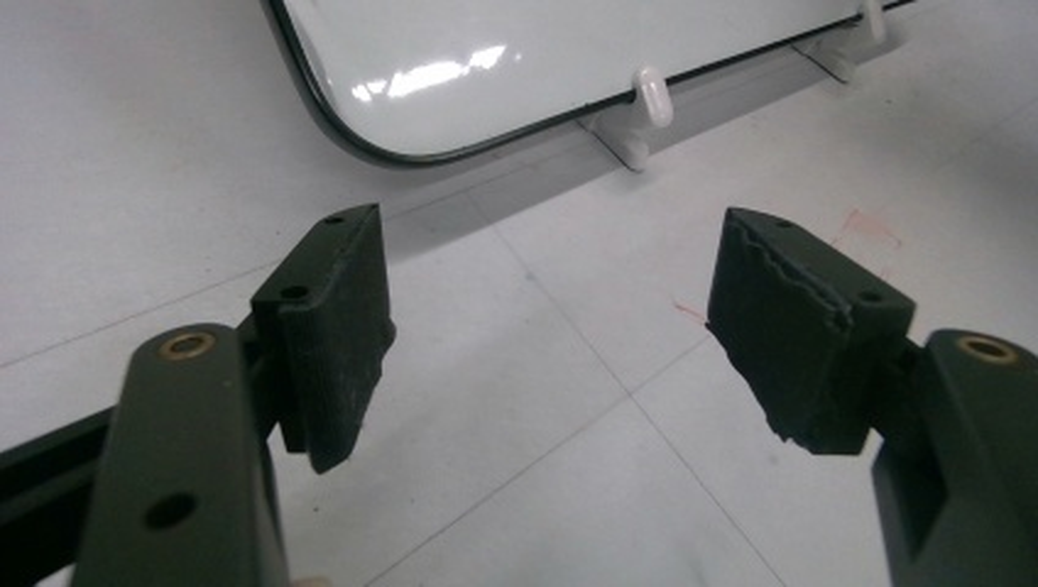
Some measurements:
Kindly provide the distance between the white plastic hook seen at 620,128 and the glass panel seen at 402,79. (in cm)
9 centimeters.

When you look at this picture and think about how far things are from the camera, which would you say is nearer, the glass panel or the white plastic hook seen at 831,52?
The glass panel.

